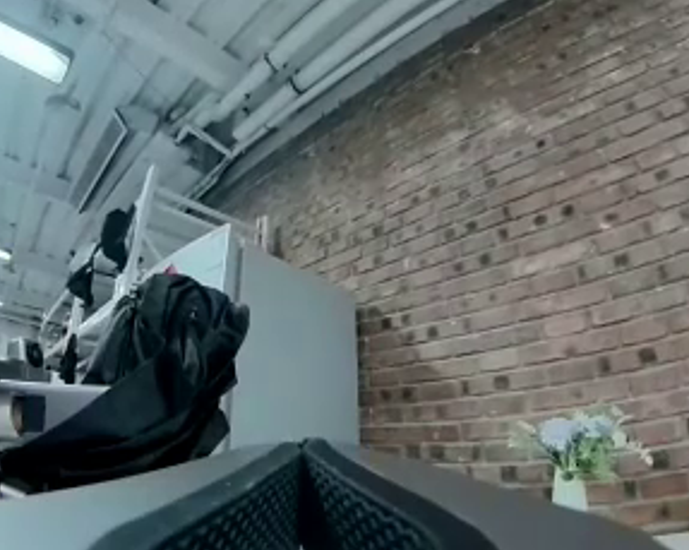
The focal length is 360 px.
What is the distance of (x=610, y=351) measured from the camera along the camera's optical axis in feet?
2.523

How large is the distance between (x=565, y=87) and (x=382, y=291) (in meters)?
0.897

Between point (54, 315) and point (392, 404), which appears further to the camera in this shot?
point (54, 315)

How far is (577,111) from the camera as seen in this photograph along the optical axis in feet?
3.136

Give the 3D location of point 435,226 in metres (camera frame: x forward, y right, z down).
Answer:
(1.190, 0.302, -0.158)

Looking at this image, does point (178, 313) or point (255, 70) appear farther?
point (255, 70)

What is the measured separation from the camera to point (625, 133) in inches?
33.51

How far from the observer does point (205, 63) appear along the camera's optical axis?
1.628m

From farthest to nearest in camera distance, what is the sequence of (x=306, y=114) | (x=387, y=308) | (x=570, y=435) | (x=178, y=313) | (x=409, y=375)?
(x=306, y=114)
(x=387, y=308)
(x=409, y=375)
(x=570, y=435)
(x=178, y=313)

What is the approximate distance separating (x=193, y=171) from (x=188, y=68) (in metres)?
0.709

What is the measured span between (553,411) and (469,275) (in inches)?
17.45

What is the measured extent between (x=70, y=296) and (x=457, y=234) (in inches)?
101.79

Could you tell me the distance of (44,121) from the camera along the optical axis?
77.41 inches

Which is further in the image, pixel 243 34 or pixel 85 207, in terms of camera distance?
pixel 85 207

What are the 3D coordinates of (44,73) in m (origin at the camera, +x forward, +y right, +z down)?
(1.271, -1.416, -0.978)

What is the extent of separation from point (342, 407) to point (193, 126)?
65.65 inches

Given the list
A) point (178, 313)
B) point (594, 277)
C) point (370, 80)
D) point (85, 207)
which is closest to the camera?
point (178, 313)

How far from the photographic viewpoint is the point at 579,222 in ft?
2.934

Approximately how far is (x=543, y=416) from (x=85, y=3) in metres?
2.357

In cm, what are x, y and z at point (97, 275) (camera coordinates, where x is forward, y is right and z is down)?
(182.4, -142.1, 0.2)

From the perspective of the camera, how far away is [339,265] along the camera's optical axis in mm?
1428

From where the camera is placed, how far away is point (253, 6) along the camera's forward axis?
5.011ft

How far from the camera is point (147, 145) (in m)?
1.954
